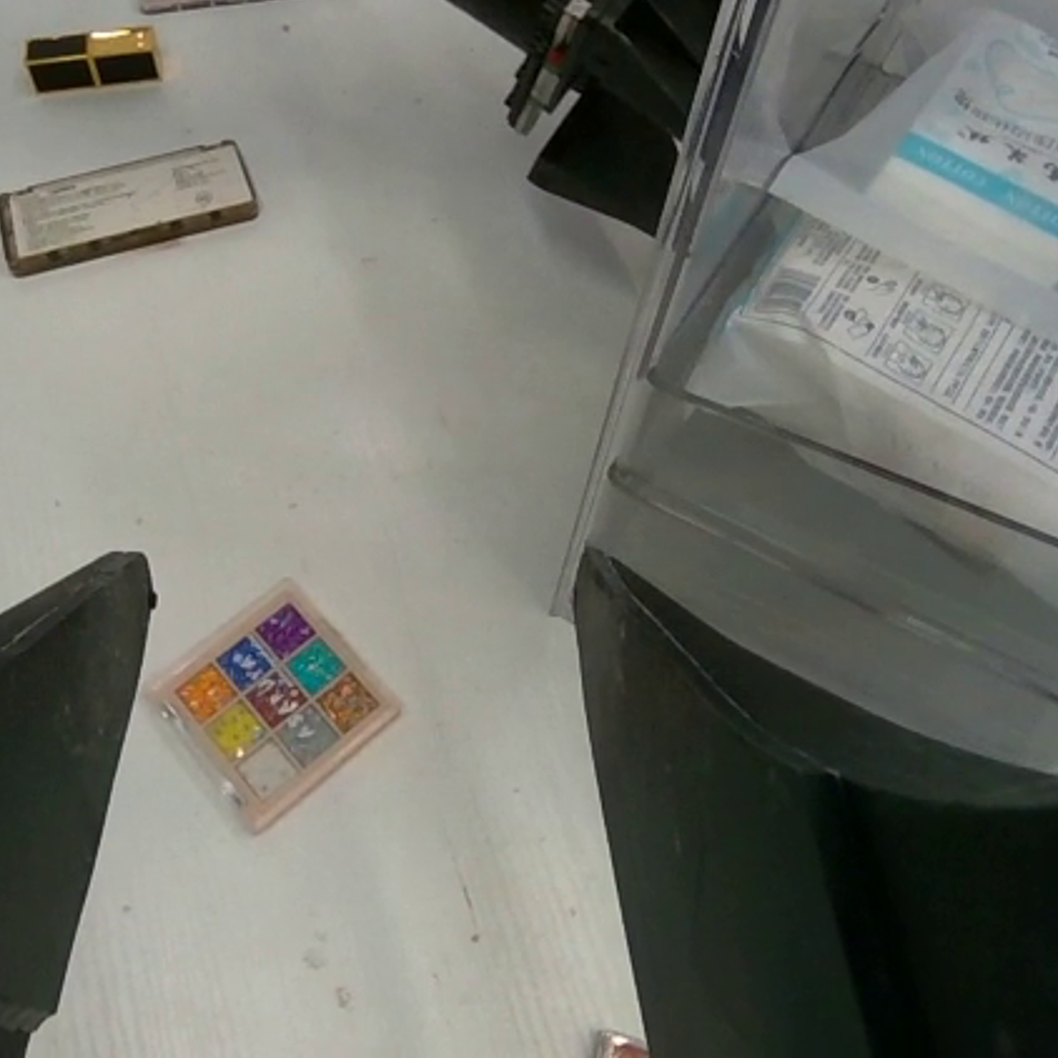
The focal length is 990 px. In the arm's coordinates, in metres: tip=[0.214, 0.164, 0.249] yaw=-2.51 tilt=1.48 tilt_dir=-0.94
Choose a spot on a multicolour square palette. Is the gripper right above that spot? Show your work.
Multicolour square palette: at (277, 700)
Spot straight below the gripper: (370, 889)
Offset right in the picture ≈ -0.037 m
Offset up in the picture ≈ 0.066 m
Picture right, in the arm's axes = (cos(yaw), sin(yaw)) = (cos(-2.51), sin(-2.51)) = (-0.807, -0.590)
Picture up, in the arm's axes = (-sin(yaw), cos(yaw)) = (0.590, -0.807)
Move = offset right × picture right + offset up × picture up = -0.037 × (-0.807, -0.590) + 0.066 × (0.590, -0.807) = (0.069, -0.031) m
Goal = tip + move = (0.214, 0.164) + (0.069, -0.031) = (0.283, 0.133) m
Distance to move = √(0.069² + (-0.031)²) = 0.076 m
Lined up (within 0.02 m)? 0.076 ≥ 0.02, so no
